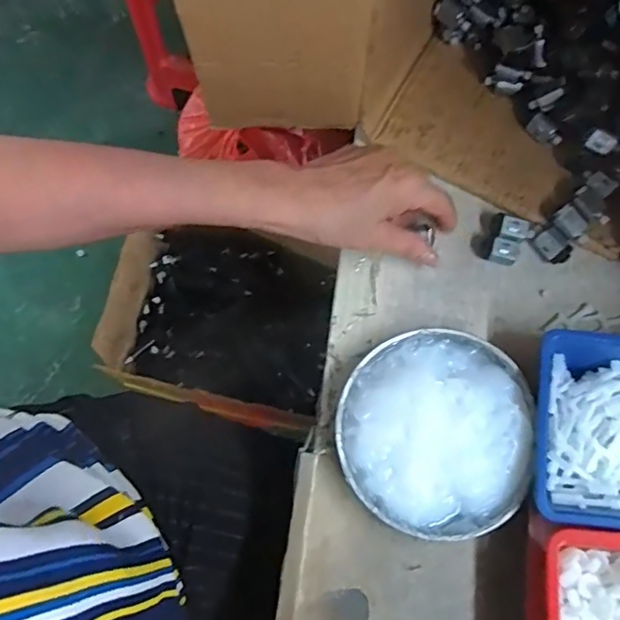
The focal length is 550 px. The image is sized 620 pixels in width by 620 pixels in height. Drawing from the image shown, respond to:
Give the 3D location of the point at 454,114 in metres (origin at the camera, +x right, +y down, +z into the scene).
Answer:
(0.120, -0.160, 0.451)

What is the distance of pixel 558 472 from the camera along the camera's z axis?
1.170 feet

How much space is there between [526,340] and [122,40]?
115.9 cm

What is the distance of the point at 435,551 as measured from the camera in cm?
36.6

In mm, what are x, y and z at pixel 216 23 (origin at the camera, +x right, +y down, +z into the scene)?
(-55, -172, 339)

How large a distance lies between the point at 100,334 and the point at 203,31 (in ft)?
1.48

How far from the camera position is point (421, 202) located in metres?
0.37

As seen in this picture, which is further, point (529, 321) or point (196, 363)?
point (196, 363)

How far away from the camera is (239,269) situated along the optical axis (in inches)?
31.28

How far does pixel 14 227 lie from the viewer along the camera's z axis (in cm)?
33.6

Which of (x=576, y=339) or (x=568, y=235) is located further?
(x=568, y=235)

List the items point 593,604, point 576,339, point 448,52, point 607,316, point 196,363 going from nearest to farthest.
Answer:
point 593,604 → point 576,339 → point 607,316 → point 448,52 → point 196,363

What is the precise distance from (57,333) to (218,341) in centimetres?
51.2

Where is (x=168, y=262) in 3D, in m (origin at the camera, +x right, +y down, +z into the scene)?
(-0.193, -0.065, 0.775)

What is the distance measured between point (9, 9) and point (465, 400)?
56.24 inches

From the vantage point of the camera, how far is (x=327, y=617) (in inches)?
14.08

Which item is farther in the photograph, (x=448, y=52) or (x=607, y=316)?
(x=448, y=52)

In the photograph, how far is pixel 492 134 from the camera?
44.7 cm

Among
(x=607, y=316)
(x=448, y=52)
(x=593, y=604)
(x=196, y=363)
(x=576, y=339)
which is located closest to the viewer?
(x=593, y=604)

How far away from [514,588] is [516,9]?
44.2 centimetres

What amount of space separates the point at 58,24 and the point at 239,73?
113.2 centimetres

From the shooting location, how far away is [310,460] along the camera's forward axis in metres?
0.39

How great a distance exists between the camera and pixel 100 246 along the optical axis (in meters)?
1.16
